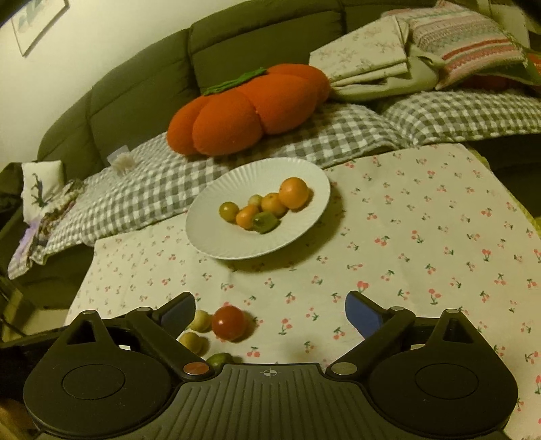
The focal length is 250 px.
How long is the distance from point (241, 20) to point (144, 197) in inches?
28.28

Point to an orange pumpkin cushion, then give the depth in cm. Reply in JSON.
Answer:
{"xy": [246, 111], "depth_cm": 37.5}

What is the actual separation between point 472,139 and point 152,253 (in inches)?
24.28

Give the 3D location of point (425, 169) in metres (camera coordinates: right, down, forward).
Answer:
(0.230, -0.097, 0.317)

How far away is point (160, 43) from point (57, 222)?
81.2 centimetres

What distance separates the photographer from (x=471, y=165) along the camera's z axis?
0.278 metres

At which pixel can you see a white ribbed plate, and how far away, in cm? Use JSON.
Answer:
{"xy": [216, 243], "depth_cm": 32.1}

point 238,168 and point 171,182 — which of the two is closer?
point 238,168

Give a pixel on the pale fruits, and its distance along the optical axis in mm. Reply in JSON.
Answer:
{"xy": [191, 342], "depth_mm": 238}

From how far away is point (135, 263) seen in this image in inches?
15.90

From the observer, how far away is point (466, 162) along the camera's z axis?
0.934 ft

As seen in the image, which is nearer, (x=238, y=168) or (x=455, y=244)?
(x=455, y=244)

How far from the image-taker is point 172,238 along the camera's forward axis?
0.416 meters

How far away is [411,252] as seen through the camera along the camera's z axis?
0.242 meters

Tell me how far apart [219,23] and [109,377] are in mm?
1034

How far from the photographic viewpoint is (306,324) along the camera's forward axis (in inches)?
9.07

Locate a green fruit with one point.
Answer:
[219,359]

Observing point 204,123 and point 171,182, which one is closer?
point 204,123

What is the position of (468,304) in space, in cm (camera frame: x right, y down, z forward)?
(18.4, 6.6, 17.6)

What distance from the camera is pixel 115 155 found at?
23.08 inches

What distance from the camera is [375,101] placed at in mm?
521

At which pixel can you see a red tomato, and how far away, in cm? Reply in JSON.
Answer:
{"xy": [229, 322], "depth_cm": 23.4}
